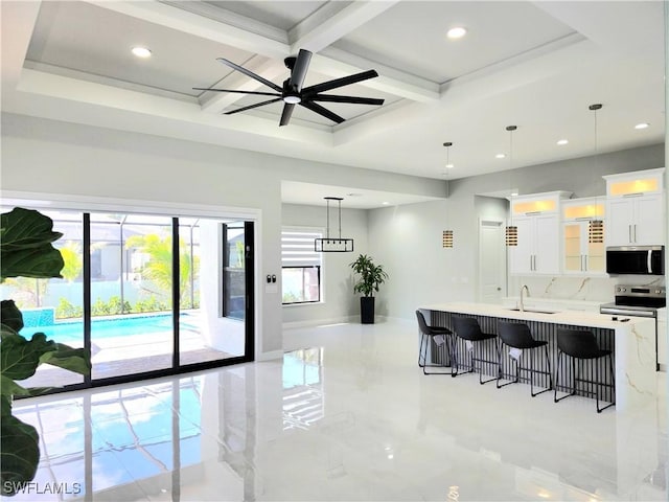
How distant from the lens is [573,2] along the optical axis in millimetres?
3129

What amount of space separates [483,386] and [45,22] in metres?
5.67

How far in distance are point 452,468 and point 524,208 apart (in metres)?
5.87

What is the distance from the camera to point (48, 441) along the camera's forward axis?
13.1ft

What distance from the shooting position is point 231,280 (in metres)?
7.21

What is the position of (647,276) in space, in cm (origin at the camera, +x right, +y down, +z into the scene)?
(458, 37, 679)

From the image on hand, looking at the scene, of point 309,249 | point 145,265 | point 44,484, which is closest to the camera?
point 44,484

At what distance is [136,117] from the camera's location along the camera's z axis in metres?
5.25

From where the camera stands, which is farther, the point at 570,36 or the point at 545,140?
the point at 545,140

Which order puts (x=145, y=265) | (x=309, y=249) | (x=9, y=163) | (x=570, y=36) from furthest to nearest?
(x=309, y=249), (x=145, y=265), (x=9, y=163), (x=570, y=36)

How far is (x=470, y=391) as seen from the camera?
5.36 metres

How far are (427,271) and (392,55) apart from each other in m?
6.40

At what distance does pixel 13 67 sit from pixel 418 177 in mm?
6862

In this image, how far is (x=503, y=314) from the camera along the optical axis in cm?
572

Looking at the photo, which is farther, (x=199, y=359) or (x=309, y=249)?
(x=309, y=249)

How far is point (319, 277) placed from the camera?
1070 centimetres

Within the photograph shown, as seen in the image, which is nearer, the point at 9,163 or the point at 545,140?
the point at 9,163

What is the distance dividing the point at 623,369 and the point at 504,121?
302cm

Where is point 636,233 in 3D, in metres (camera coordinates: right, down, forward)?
(4.26, -0.24, 6.55)

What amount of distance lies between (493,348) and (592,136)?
126 inches

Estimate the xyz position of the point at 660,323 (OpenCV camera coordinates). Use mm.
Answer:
(4188, 934, 5969)

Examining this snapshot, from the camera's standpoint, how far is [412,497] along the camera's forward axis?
304 cm

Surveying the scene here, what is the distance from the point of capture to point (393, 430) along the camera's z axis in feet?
13.7
